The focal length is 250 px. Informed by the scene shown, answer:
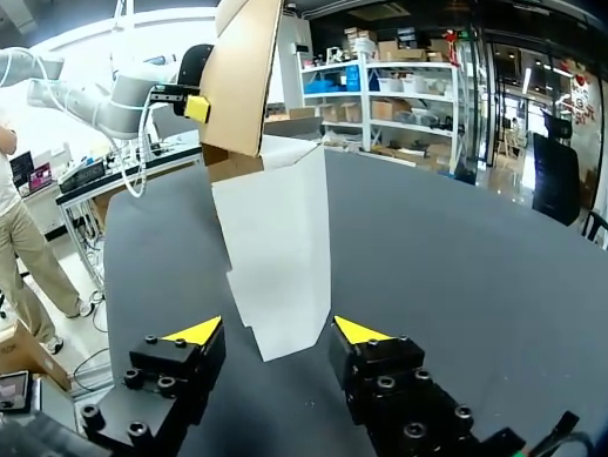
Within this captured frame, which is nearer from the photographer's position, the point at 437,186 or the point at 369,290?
the point at 369,290

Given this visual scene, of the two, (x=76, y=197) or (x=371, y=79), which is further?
(x=371, y=79)

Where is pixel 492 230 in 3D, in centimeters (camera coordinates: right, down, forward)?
(29.6, 0.2, 30.4)

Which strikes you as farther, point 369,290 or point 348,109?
point 348,109

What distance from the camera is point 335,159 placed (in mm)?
694

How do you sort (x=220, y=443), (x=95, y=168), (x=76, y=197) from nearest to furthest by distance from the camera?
(x=220, y=443) < (x=76, y=197) < (x=95, y=168)

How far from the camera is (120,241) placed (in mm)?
326

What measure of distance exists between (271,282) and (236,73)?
154mm

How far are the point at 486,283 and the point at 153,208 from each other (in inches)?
22.42

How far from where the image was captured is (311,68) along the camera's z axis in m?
3.096

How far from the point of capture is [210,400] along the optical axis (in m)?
0.128

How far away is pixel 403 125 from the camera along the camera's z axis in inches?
94.53

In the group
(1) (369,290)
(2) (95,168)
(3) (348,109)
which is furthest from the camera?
(3) (348,109)

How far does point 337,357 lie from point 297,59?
161.93 inches

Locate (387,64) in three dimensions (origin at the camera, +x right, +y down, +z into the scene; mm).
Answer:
(987, -1832, 2215)

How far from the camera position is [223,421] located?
0.375 ft

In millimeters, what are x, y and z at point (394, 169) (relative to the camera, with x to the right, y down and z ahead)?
(232, -148, 584)

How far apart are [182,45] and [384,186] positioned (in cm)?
348.2

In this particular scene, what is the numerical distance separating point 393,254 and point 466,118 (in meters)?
2.642

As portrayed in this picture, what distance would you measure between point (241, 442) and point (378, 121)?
3067 mm

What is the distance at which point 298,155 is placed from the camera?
0.419 ft

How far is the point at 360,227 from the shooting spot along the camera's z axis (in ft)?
1.084

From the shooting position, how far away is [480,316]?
17.4 centimetres
